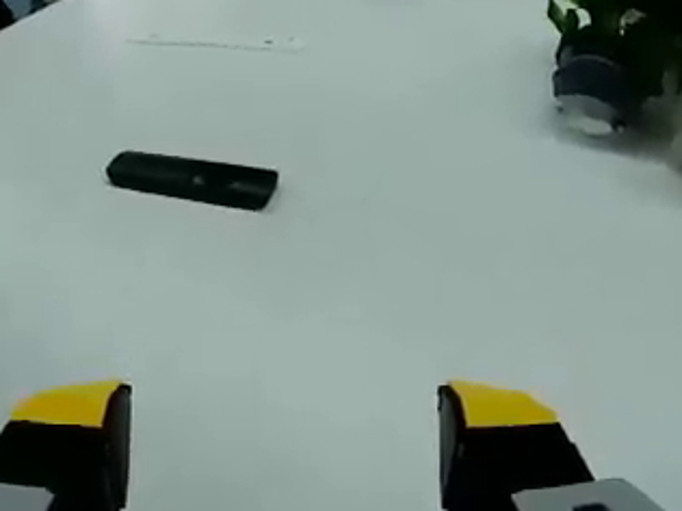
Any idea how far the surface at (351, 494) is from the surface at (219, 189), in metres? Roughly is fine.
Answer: 0.25 m.
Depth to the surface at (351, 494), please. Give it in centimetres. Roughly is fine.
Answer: 21 cm.
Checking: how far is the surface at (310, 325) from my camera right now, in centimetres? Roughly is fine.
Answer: 29 cm.
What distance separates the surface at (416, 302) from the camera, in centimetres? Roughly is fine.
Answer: 30 cm.
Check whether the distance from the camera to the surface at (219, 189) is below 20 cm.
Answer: No.
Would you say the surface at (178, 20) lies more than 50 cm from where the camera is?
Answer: Yes.
